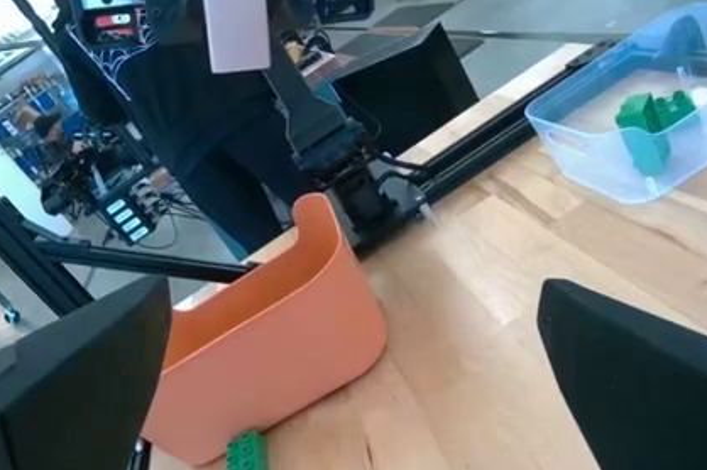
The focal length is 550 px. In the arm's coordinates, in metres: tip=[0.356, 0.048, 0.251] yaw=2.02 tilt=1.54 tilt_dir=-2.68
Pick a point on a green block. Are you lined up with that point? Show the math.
Green block: at (246, 453)
Going straight down, the gripper lands: below the picture
Offset right in the picture ≈ -0.219 m
Offset up in the picture ≈ 0.257 m
Picture right, in the arm's axes = (cos(yaw), sin(yaw)) = (cos(2.02), sin(2.02)) = (-0.434, 0.901)
Picture up, in the arm's axes = (-sin(yaw), cos(yaw)) = (-0.901, -0.434)
Move = offset right × picture right + offset up × picture up = -0.219 × (-0.434, 0.901) + 0.257 × (-0.901, -0.434) = (-0.137, -0.309) m
New position = tip + move = (0.356, 0.048) + (-0.137, -0.309) = (0.219, -0.261) m
Length of the move = √((-0.137)² + (-0.309)²) = 0.338 m
Lined up (within 0.02 m)? 0.338 ≥ 0.02, so no
